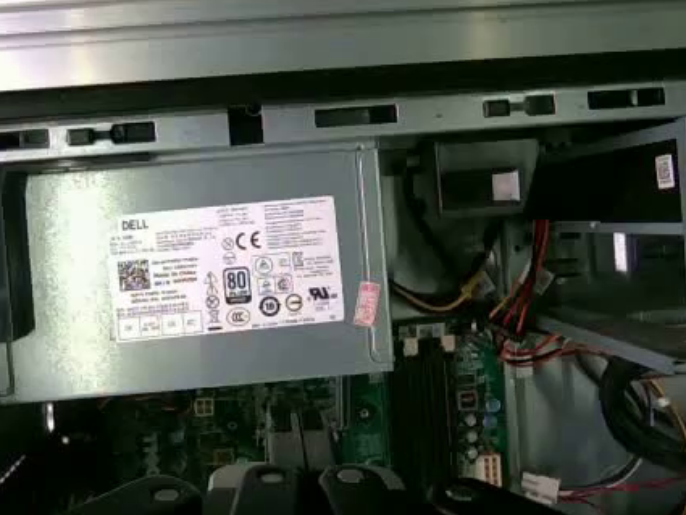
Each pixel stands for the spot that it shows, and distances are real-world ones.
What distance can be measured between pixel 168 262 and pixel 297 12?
213 mm

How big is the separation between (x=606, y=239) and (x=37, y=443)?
0.325 meters

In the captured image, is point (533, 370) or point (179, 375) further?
point (533, 370)

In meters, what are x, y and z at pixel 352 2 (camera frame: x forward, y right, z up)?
(0.368, 0.005, 0.148)

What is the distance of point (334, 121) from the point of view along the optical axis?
20.8 cm

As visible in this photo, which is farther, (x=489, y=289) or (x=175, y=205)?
(x=489, y=289)

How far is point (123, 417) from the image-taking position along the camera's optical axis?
34.8 cm

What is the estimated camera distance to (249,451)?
357 millimetres

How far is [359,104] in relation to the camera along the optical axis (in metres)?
0.208

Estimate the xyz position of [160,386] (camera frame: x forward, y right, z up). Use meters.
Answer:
(0.212, -0.062, -0.044)

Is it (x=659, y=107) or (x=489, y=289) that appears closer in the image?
(x=659, y=107)

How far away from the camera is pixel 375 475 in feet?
0.379

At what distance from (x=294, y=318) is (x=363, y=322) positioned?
0.024m

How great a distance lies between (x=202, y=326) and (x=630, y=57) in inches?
6.65

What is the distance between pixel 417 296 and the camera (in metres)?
0.363

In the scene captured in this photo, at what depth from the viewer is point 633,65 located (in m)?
0.221

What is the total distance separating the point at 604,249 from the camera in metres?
0.391

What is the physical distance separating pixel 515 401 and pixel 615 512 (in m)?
0.094

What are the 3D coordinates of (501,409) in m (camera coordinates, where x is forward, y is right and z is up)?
(0.377, 0.089, -0.086)

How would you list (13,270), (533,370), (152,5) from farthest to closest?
1. (533,370)
2. (152,5)
3. (13,270)

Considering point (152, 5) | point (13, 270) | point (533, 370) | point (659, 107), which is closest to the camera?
point (13, 270)

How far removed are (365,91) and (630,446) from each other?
0.855 ft

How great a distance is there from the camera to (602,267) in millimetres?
391
